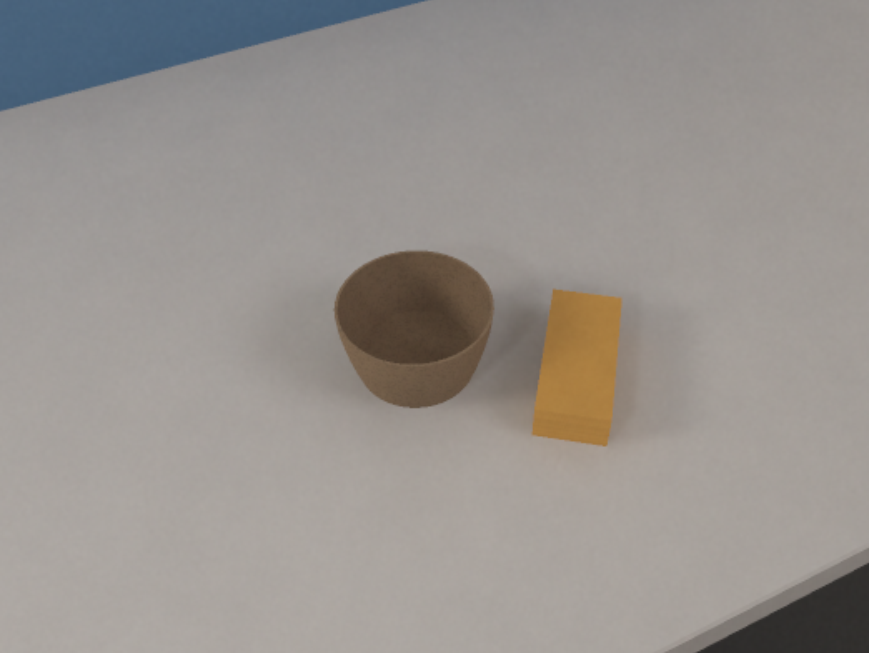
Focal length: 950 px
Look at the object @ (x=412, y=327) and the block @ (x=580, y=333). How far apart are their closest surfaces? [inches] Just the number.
1.5
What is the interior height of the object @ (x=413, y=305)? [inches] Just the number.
1.9
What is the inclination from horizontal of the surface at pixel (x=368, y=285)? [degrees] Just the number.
81
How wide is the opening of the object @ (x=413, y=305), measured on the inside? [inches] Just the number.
4.0
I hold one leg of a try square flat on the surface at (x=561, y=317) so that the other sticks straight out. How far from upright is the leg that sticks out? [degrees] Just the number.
0
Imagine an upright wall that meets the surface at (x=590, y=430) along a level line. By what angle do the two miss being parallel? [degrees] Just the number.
0
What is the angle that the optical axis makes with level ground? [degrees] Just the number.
48
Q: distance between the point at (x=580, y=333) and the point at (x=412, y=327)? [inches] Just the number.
4.7
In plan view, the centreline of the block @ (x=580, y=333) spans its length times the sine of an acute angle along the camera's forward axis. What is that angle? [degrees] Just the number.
79
